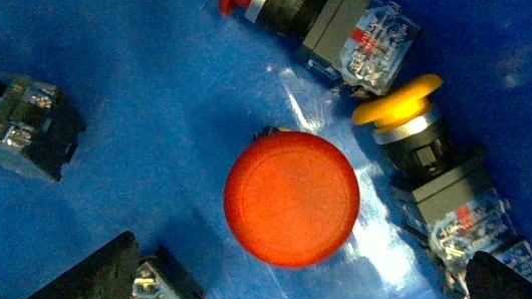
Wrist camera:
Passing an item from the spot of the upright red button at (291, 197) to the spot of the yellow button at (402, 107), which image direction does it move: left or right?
Right
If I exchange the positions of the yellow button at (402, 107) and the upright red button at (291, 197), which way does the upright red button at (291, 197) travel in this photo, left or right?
Right
